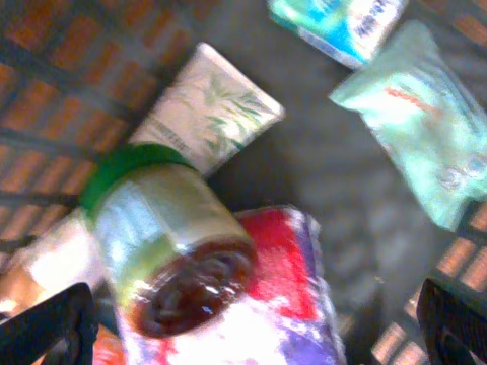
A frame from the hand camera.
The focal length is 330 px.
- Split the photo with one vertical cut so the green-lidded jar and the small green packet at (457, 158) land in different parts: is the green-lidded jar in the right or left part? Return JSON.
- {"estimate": "left"}
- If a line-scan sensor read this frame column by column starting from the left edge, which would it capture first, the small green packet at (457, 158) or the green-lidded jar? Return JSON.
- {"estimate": "the green-lidded jar"}
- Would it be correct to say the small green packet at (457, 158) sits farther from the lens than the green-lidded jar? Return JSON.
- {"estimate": "yes"}
